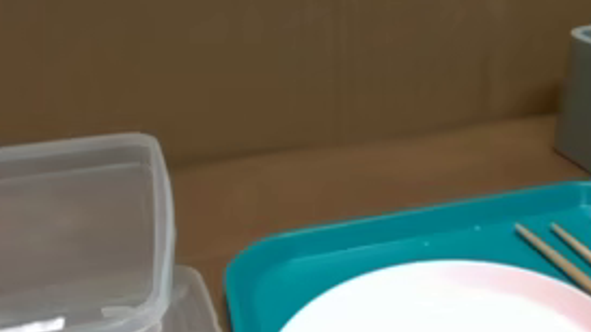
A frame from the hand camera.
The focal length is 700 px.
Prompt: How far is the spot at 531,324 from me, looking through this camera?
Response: 14.4 inches

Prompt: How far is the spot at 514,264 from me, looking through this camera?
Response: 17.0 inches

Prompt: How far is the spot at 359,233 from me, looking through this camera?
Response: 18.4 inches

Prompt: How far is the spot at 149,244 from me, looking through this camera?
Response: 16.6 inches

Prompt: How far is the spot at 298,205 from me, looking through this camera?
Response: 21.2 inches

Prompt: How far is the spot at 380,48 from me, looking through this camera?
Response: 24.1 inches

